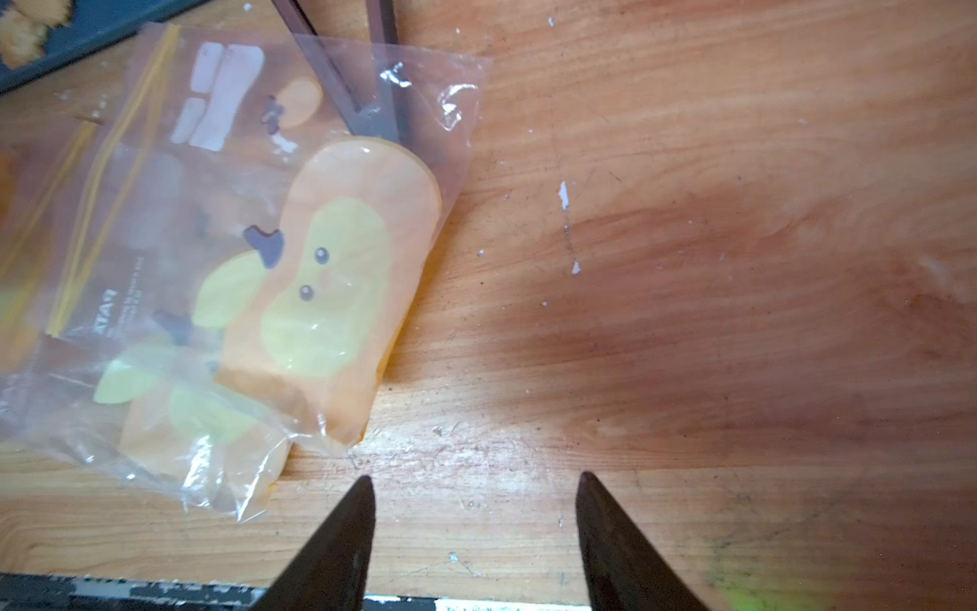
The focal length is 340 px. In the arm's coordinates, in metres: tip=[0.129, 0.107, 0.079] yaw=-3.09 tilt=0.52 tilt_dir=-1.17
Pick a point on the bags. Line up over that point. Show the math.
Bags: pixel (328, 274)
Spot straight below the gripper: (509, 412)
Offset right in the image ≈ -0.083 m
Offset up in the image ≈ 0.062 m
Image right, in the arm's axes = (cos(yaw), sin(yaw)) = (cos(-3.09), sin(-3.09)) = (-0.999, -0.052)
Image up, in the arm's axes = (-sin(yaw), cos(yaw)) = (0.052, -0.999)
Move = offset right × image right + offset up × image up = -0.083 × (-0.999, -0.052) + 0.062 × (0.052, -0.999) = (0.086, -0.058) m
Target = tip + move = (0.129, 0.107) + (0.086, -0.058) = (0.215, 0.049) m
Distance to move = √(0.086² + (-0.058)²) = 0.104 m
Lined up already (within 0.02 m)? 0.104 ≥ 0.02, so no
